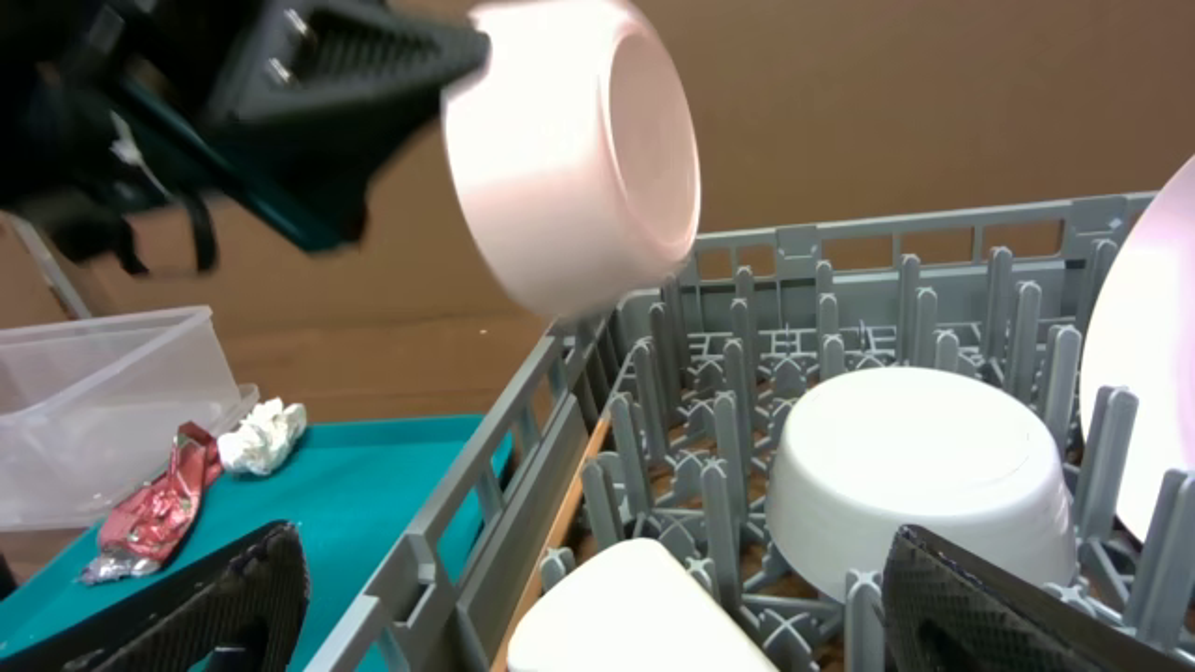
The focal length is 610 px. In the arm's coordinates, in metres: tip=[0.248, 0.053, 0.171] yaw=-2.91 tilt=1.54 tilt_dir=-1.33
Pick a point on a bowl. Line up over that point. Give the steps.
Bowl: pixel (915, 448)
Where the gripper would land: below the image
Gap right in the image ~ 0.106 m
Gap up in the image ~ 0.116 m
Image right, in the arm's axes = (cos(yaw), sin(yaw)) = (cos(-2.91), sin(-2.91)) = (-0.973, -0.230)
Image up, in the arm's axes = (-sin(yaw), cos(yaw)) = (0.230, -0.973)
Move = gap right * image right + gap up * image up = 0.106 * (-0.973, -0.230) + 0.116 * (0.230, -0.973) = (-0.076, -0.137) m
Target = tip + move = (0.248, 0.053) + (-0.076, -0.137) = (0.172, -0.084) m
Distance to move = sqrt((-0.076)**2 + (-0.137)**2) = 0.157 m
Lined up already (within 0.02 m)? 0.157 >= 0.02, so no
